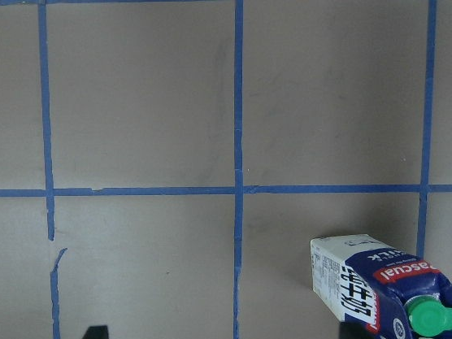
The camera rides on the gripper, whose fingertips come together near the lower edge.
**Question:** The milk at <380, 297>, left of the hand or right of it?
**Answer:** right

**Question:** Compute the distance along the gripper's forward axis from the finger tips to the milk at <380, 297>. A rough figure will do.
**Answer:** around 17 centimeters

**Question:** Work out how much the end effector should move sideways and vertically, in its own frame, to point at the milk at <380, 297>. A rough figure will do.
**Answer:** 15 centimeters right, then 5 centimeters down

